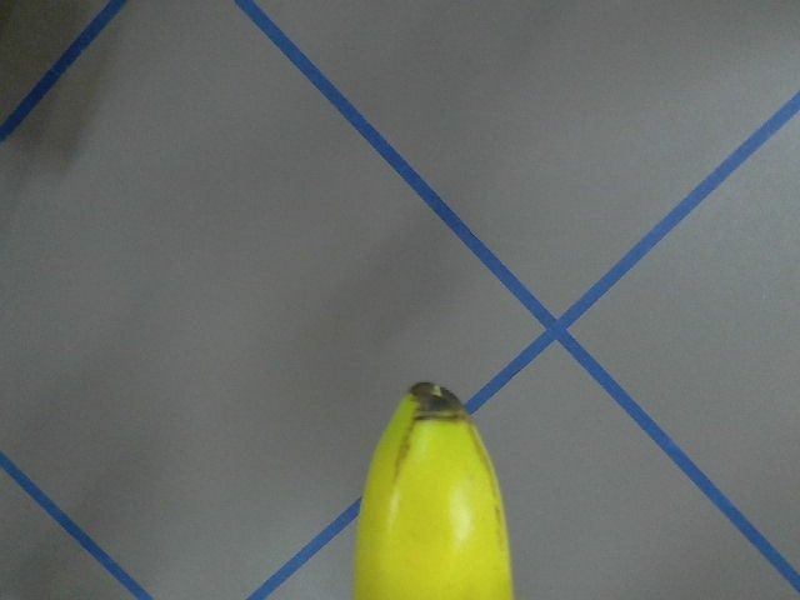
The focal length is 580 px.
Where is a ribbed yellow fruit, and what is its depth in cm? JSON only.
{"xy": [431, 543], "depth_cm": 14.3}
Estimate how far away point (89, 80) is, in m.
0.435
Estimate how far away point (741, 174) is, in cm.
41.6
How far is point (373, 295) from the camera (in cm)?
44.1
